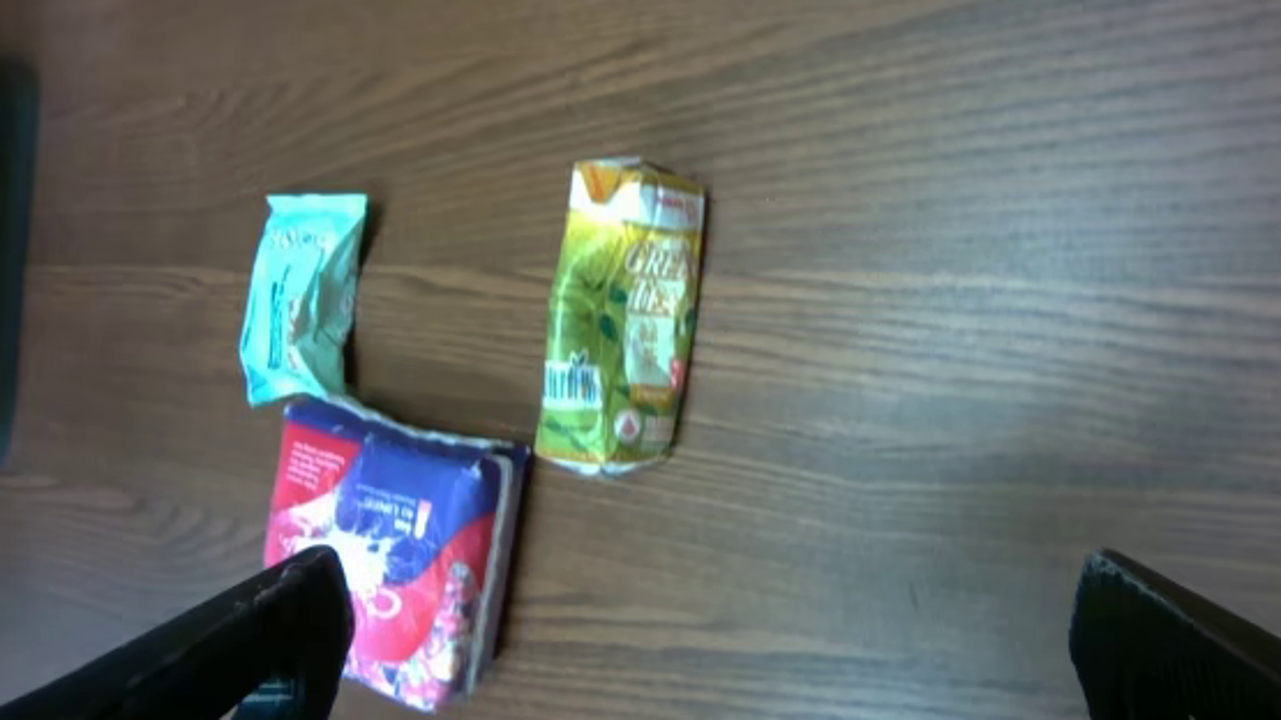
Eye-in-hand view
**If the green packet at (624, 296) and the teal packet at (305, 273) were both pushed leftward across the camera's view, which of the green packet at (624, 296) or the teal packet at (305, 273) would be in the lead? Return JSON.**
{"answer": "the teal packet"}

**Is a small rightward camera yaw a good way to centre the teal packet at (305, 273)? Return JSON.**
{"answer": "no"}

